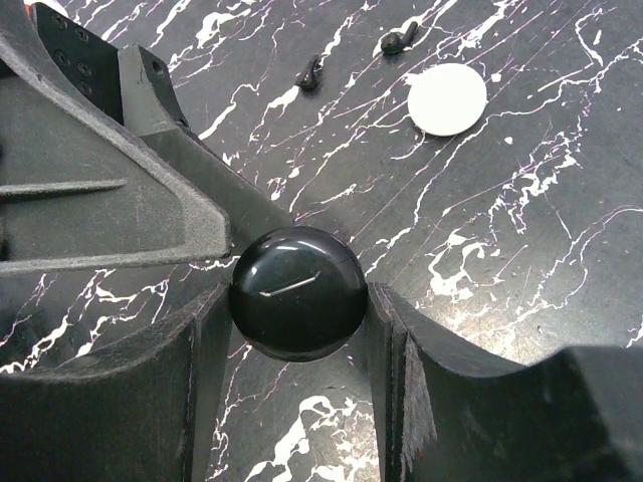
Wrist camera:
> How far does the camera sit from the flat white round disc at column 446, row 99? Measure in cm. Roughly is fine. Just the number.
26
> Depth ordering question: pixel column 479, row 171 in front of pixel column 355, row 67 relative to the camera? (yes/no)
yes
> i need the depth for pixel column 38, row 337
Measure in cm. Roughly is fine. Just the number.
32
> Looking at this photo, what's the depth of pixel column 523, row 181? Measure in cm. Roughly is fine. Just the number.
24
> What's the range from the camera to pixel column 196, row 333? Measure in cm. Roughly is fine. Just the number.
10
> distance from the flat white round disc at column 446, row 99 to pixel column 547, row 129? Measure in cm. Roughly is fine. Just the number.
6
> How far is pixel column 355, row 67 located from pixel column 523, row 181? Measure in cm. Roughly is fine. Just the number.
15
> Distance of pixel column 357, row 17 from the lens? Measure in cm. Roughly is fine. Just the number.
32
